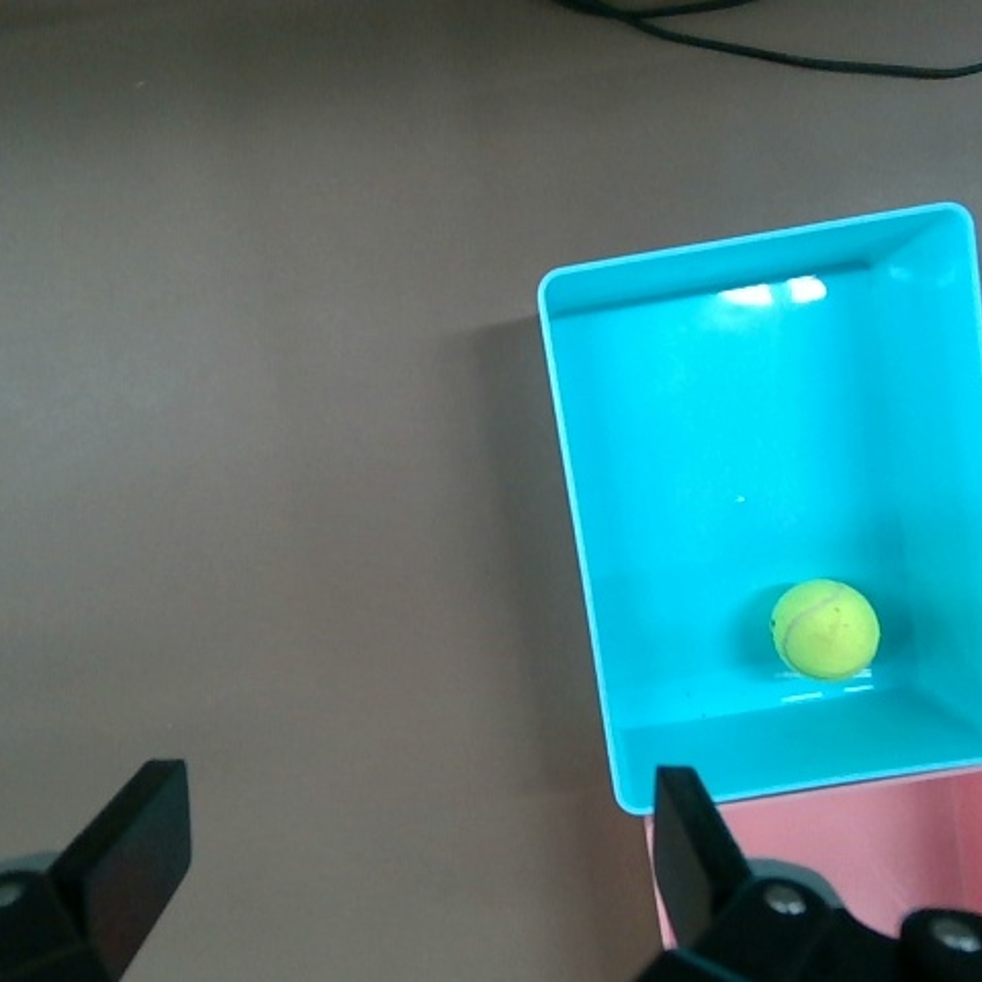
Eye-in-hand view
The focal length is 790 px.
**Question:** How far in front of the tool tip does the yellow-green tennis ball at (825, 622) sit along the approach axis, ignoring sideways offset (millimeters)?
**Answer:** 324

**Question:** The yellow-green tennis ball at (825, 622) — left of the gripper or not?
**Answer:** no

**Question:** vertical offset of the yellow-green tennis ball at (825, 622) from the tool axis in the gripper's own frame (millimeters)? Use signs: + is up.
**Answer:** -59

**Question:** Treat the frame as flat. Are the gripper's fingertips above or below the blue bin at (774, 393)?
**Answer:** below

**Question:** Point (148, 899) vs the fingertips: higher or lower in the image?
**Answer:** lower

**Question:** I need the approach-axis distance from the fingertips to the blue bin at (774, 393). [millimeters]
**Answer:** 384

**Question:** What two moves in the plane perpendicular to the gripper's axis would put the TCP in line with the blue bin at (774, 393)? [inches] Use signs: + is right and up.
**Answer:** [+8.4, +3.3]

